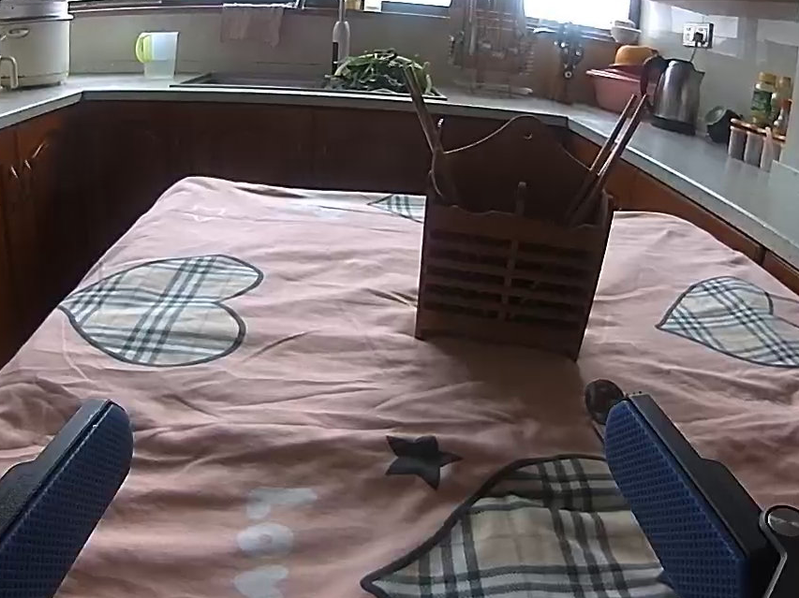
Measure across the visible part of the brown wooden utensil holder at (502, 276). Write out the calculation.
Physical size ≈ 14.2 cm
Opposite edges: (422, 254), (598, 276)
Apparent size = √((598 − 422)² + (276 − 254)²) = 177 px
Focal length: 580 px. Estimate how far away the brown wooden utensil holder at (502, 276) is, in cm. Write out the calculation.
Depth = focal length × physical size / apparent size = 580 × 14.2 / 177 = 46.5 cm
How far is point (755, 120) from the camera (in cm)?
127.8
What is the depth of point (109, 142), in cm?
158.3
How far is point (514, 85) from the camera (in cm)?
190.7
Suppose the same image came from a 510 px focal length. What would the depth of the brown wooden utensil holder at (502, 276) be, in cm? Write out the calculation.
Depth = focal length × physical size / apparent size = 510 × 14.2 / 177 = 40.9 cm
